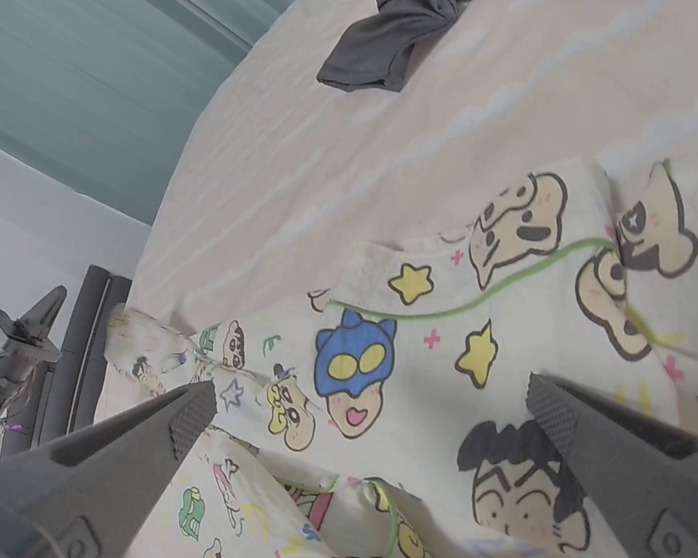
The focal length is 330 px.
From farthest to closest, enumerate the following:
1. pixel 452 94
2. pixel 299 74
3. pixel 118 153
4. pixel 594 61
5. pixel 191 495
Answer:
pixel 118 153 > pixel 299 74 > pixel 191 495 > pixel 452 94 > pixel 594 61

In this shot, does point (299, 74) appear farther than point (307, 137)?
Yes

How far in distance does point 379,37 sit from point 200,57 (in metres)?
1.486

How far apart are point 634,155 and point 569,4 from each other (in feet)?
0.414

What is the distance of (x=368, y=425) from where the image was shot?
0.459 feet

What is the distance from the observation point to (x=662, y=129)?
0.095 m

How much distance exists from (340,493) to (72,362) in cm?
229.4

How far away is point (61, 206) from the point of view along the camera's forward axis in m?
1.847

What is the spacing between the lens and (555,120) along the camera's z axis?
0.135 m

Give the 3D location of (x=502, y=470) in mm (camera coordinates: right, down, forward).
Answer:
(50, 65, 100)

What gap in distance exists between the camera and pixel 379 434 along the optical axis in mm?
135

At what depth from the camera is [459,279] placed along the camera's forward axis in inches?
6.02

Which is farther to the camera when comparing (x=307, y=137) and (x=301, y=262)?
(x=307, y=137)

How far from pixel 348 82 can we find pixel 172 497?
41.9 cm

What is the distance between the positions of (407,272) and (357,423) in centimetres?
7.5

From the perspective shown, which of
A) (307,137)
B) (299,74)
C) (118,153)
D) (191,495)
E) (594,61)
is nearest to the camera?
(594,61)

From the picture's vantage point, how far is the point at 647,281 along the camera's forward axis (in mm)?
80

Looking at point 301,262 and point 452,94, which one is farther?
point 301,262

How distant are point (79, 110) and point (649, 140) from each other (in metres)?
2.288

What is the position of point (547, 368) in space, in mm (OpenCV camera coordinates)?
(64, 31, 100)

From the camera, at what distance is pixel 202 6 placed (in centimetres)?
105.8

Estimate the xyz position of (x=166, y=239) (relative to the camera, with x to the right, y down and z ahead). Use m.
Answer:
(-0.429, -0.081, 0.727)

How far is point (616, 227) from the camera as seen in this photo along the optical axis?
0.094m
